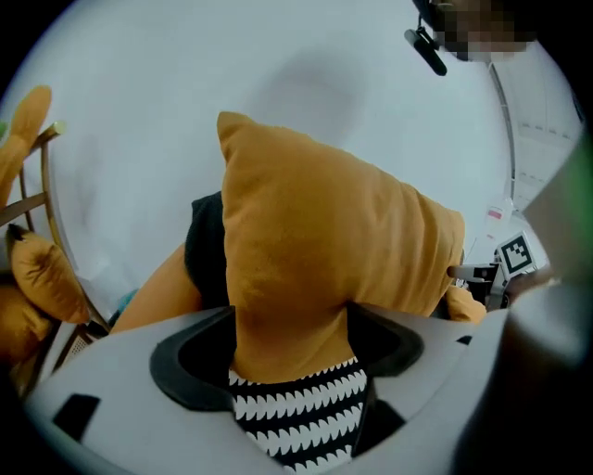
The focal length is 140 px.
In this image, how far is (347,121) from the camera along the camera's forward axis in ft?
0.93

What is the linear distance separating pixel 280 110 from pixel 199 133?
0.19 m

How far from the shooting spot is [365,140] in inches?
12.24

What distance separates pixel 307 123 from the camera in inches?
10.68

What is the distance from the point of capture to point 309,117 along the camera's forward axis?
0.870 ft

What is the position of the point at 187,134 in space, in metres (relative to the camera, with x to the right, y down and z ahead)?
(-0.237, -0.234, 0.226)

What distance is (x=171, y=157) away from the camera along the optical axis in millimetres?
235

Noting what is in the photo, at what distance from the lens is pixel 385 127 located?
30.2 cm

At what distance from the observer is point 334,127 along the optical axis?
0.28m

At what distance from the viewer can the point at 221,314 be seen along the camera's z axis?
0.09 meters

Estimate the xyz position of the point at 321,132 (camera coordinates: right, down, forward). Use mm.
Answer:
(68, -254, 285)

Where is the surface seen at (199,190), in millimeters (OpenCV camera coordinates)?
(-221, -112, 286)

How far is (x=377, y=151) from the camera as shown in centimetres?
32.9

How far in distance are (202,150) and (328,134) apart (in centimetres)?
29.7
